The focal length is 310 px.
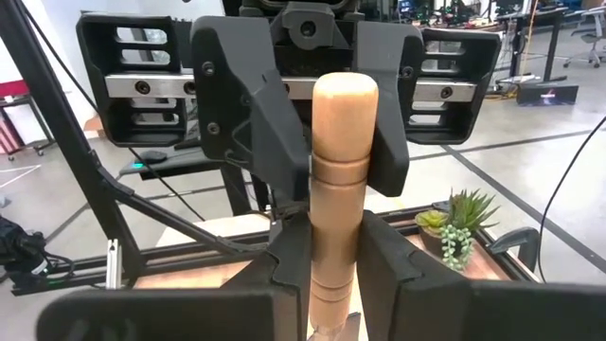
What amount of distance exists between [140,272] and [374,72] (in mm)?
724

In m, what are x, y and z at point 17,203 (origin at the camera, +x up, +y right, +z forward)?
(-0.348, -3.173, 3.405)

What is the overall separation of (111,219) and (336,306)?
2.081 ft

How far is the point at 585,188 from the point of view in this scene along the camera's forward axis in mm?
2101

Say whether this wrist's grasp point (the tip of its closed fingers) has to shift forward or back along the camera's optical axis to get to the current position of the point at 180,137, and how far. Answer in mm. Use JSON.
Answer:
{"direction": "forward", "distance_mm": 43}

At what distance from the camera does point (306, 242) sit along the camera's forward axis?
3.10 inches

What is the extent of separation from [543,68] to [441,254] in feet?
17.186

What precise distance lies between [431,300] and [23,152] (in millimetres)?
7142

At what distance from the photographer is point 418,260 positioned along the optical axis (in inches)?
2.73

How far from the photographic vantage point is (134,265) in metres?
0.662

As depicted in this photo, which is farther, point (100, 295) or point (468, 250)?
point (468, 250)

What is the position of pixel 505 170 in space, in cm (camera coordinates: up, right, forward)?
(1.0, 168.3, 249.0)

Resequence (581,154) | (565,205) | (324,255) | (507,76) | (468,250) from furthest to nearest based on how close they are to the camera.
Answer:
(507,76) > (581,154) > (565,205) > (468,250) > (324,255)

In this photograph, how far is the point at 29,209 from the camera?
320.1cm

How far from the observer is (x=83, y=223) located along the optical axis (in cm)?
277.4

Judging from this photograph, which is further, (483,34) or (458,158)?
(458,158)

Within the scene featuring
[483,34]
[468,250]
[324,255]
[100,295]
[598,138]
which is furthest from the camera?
[598,138]

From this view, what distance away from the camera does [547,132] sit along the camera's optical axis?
2.984 m

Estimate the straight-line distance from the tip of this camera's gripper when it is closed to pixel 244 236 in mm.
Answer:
636

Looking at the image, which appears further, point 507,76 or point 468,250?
point 507,76

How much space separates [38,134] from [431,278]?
647.7 cm

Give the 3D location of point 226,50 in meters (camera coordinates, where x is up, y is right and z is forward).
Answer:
(0.044, -0.027, 0.111)

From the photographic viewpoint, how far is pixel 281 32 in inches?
5.69

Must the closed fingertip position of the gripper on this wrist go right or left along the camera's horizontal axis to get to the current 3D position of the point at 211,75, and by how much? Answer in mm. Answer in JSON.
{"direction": "left", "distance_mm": 46}

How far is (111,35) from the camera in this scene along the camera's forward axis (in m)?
0.133

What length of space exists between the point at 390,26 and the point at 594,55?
6.524 meters

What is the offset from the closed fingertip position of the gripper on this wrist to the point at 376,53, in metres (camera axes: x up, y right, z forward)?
(0.065, 0.019, 0.009)
